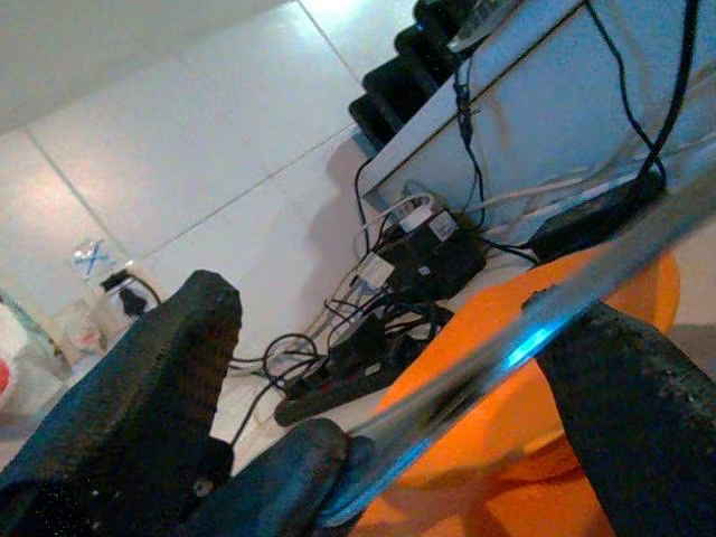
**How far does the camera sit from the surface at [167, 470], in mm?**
68 millimeters

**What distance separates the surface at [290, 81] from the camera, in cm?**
87 centimeters

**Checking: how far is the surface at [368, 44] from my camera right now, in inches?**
37 inches

